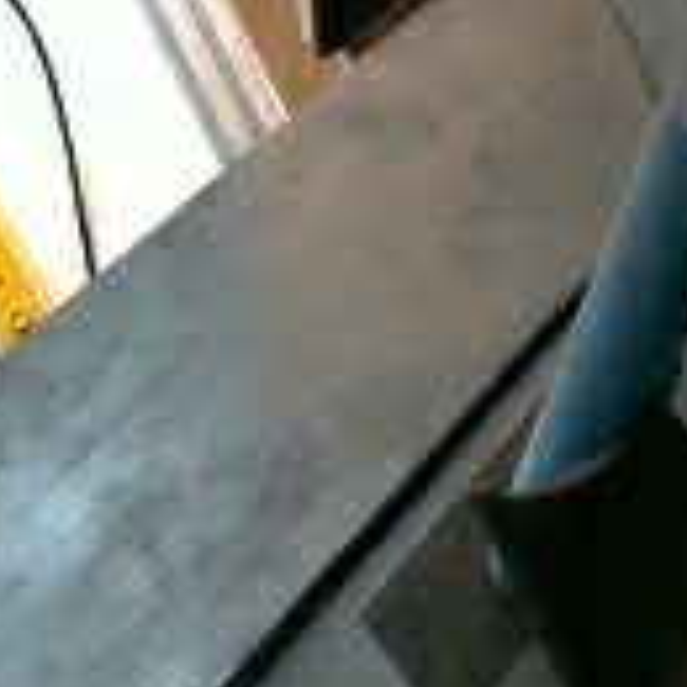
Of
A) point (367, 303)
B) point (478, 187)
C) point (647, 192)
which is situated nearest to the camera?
point (647, 192)

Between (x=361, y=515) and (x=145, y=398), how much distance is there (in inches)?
4.83

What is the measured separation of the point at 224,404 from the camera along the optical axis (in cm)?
42.0

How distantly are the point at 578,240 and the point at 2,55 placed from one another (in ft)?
1.225

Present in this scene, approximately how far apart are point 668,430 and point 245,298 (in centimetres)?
31.9

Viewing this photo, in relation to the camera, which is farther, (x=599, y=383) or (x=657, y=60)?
(x=657, y=60)

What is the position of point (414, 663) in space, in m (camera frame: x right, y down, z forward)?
(0.020, 0.067, 0.233)

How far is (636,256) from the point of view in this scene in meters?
0.132

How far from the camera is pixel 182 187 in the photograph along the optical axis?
59.3cm

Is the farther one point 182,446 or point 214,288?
point 214,288

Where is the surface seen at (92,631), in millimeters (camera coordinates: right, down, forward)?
(-106, 92, 370)

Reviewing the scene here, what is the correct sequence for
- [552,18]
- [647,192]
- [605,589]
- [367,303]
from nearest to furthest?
1. [647,192]
2. [605,589]
3. [367,303]
4. [552,18]

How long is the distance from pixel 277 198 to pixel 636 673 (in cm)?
36.6

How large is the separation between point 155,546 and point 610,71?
1.142ft

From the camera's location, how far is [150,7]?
1.897ft

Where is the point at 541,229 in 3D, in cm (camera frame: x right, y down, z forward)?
(11.1, -4.8, 45.3)

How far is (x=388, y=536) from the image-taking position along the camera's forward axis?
37.9cm

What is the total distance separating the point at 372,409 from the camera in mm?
407

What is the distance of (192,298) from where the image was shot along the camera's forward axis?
45.8cm

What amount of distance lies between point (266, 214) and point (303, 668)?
0.212m

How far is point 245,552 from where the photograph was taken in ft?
1.238

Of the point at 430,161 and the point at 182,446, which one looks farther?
the point at 430,161

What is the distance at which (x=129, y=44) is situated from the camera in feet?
1.915
